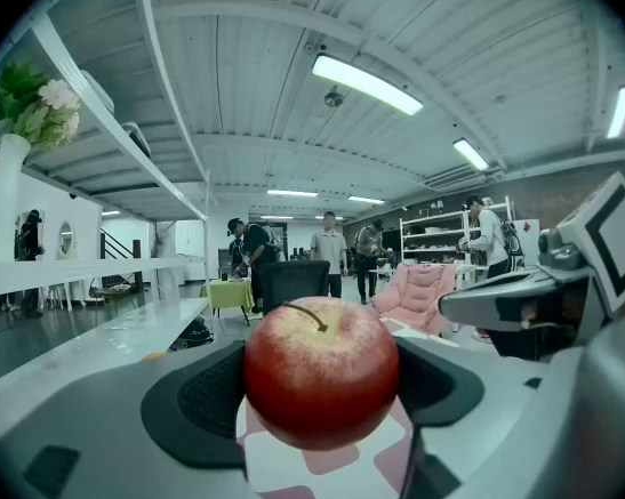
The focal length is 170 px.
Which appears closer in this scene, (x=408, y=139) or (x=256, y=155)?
(x=408, y=139)

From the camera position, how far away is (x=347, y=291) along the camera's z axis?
13.700 feet

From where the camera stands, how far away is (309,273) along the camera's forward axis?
1.175m

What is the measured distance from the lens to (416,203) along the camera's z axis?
4628 mm

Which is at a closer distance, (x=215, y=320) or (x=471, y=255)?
(x=215, y=320)

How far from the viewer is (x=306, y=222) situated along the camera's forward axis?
18.230ft

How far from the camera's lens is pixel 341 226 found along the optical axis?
5.557 m

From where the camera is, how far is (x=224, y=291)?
2.134 metres

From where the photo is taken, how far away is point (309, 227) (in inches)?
219.35

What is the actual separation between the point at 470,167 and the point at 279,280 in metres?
4.386

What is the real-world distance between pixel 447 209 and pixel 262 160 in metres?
4.570

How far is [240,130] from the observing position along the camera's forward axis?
2.201m

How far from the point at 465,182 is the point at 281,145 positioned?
4159 millimetres

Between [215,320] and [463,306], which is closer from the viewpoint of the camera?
[463,306]

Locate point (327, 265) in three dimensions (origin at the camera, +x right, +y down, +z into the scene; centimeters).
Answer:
(10.5, 11.3, 120.8)

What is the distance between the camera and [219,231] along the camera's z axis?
14.915 feet

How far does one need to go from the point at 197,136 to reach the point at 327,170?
2.543m

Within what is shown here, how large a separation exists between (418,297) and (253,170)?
3.702m

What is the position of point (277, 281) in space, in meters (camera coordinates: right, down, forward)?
(-0.234, 0.209, 1.110)

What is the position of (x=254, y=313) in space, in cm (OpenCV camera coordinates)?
(-95.2, 102.5, 261.3)

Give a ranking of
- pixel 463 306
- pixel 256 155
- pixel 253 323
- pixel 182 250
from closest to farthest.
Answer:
pixel 463 306 < pixel 253 323 < pixel 256 155 < pixel 182 250

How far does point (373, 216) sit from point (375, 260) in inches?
104.08

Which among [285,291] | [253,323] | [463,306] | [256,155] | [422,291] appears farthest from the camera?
[256,155]
